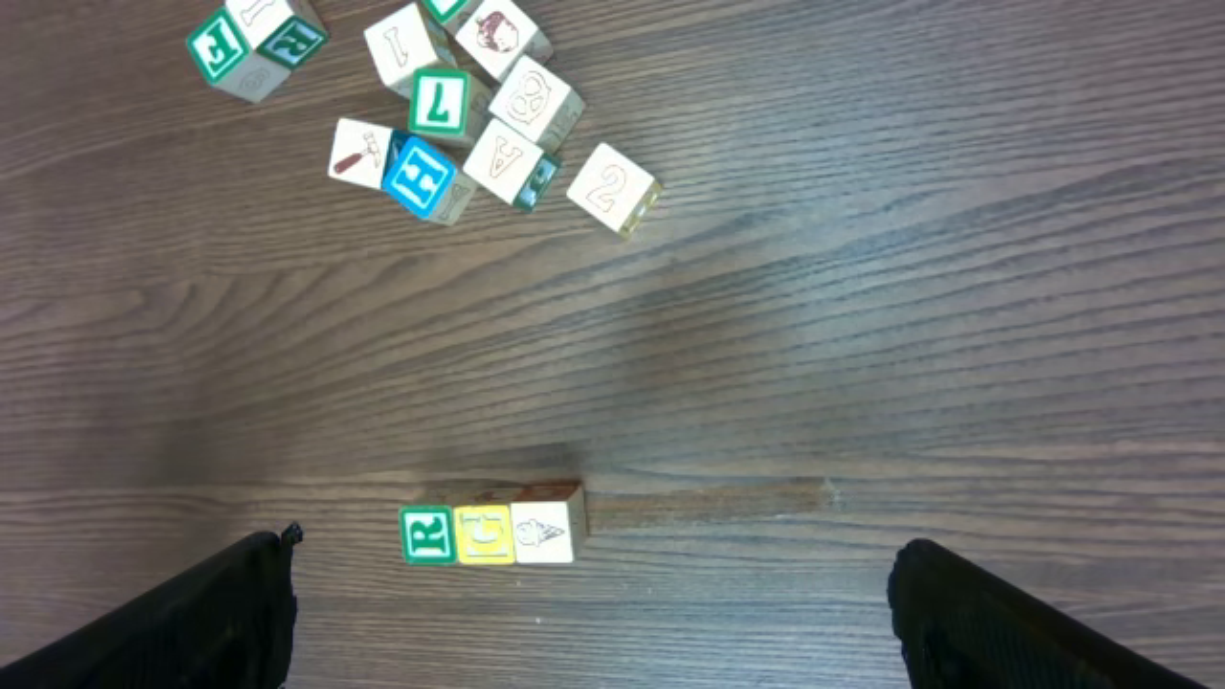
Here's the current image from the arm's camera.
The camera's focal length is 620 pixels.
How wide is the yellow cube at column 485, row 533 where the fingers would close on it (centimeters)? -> The span of the yellow cube at column 485, row 533 from edge to edge is 2.8 cm.
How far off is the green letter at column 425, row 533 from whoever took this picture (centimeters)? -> The camera sees the green letter at column 425, row 533 at a depth of 31.4 cm.
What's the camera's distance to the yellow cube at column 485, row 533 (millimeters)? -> The range from the camera to the yellow cube at column 485, row 533 is 308 mm.
